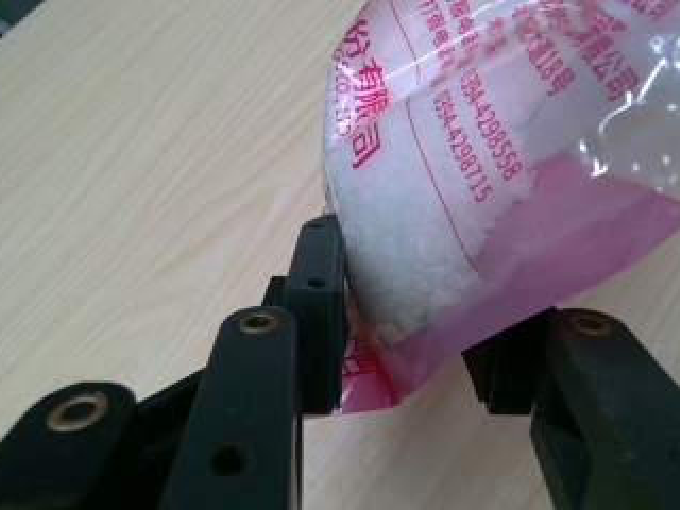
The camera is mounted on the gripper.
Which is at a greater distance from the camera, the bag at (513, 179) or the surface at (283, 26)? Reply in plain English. It would be the surface at (283, 26).
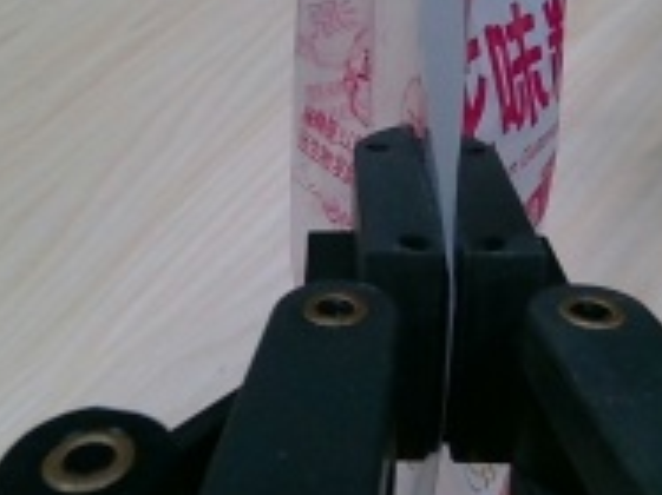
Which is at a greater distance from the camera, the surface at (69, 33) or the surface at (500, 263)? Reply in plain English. It would be the surface at (69, 33).
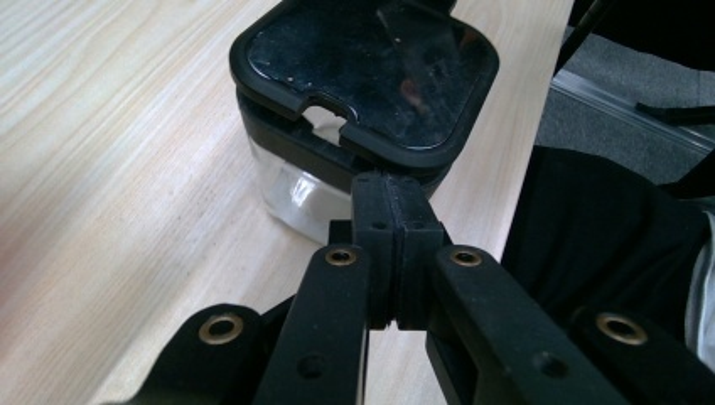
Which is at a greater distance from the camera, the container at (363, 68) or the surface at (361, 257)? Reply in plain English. It would be the container at (363, 68).
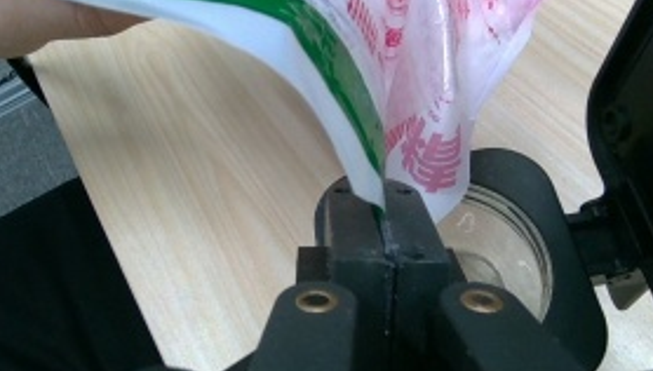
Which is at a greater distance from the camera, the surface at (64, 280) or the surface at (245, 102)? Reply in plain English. It would be the surface at (64, 280).
